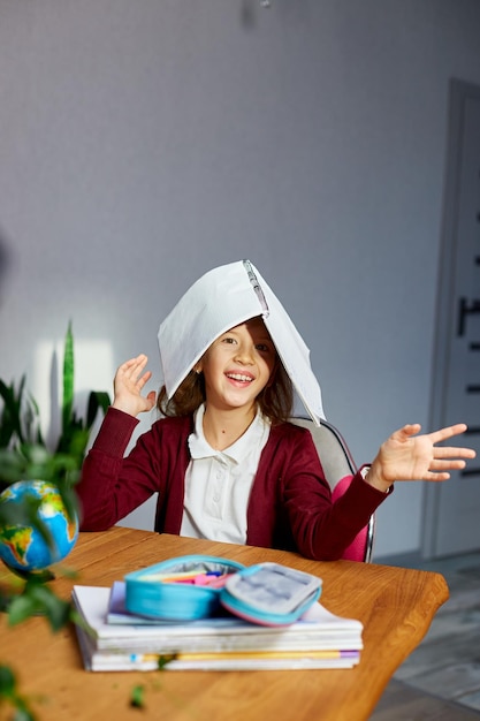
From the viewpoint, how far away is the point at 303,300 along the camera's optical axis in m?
3.94

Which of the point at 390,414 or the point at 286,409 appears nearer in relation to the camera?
the point at 286,409

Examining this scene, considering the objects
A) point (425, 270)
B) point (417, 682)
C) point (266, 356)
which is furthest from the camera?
point (425, 270)

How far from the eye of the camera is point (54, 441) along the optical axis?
10.7ft

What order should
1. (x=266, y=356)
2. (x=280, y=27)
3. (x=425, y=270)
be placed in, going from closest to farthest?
(x=266, y=356)
(x=280, y=27)
(x=425, y=270)

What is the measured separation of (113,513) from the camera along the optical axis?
174 cm

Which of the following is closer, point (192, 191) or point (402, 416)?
point (192, 191)

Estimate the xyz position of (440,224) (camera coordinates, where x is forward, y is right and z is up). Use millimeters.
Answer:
(4520, 975, 664)

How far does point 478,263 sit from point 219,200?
5.38ft

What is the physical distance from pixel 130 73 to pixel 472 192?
2002mm

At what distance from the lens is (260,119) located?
3730mm

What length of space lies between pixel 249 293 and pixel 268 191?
2151 mm

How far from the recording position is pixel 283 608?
103cm

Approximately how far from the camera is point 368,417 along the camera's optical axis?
13.9 ft

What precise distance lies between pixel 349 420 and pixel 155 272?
123cm

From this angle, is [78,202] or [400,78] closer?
[78,202]

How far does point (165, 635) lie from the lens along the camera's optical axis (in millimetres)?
1034

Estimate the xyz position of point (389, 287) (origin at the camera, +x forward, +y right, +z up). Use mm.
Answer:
(4309, 694, 339)

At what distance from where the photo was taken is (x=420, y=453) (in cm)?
147

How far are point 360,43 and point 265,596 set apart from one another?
11.4ft

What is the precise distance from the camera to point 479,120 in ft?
15.0

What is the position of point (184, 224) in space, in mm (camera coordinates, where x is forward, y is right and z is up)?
(3518, -209, 517)

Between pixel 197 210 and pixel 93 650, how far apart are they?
2.67 metres
